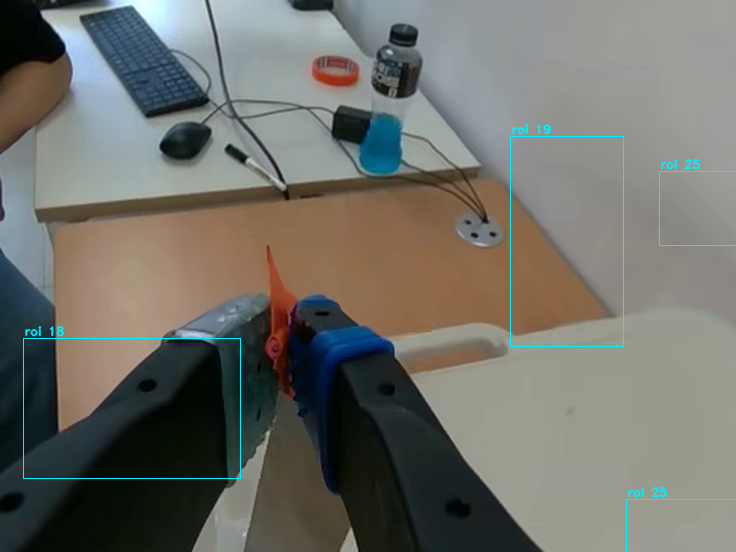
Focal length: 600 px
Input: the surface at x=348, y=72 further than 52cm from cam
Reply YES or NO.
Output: YES.
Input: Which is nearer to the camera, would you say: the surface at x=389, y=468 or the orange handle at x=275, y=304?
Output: The surface at x=389, y=468.
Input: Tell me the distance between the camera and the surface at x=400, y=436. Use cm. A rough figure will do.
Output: ~8cm.
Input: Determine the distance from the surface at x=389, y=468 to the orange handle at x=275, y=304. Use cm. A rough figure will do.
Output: ~6cm.
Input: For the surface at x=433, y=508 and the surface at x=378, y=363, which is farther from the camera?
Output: The surface at x=378, y=363.
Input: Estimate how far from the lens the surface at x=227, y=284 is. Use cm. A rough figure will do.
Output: ~76cm.
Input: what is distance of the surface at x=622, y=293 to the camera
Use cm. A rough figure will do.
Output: ~81cm.
